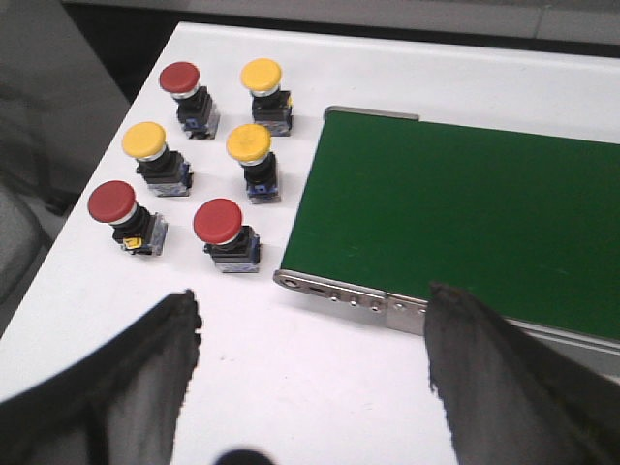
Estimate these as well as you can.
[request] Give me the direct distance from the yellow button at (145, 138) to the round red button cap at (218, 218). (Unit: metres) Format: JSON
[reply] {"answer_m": 0.110}
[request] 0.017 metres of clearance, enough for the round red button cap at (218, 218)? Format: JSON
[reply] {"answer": false}
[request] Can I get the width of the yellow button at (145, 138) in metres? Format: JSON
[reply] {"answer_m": 0.037}
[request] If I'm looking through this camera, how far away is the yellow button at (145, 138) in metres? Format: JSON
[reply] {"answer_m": 0.406}
